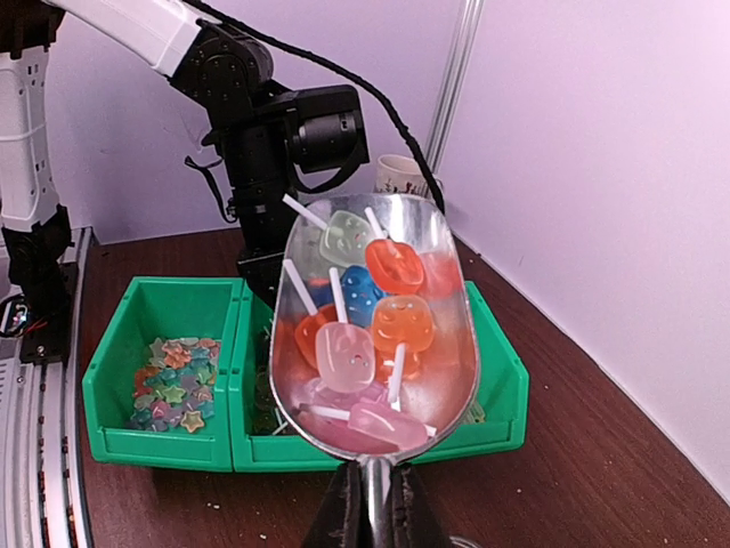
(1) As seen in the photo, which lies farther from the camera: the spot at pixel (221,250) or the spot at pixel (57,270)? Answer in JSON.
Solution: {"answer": "spot at pixel (221,250)"}
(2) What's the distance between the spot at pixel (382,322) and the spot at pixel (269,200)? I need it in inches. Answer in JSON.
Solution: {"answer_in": 9.0}
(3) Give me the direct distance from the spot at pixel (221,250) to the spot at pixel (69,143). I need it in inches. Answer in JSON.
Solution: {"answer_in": 13.1}
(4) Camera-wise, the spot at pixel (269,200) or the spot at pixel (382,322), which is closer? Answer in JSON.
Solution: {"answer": "spot at pixel (382,322)"}
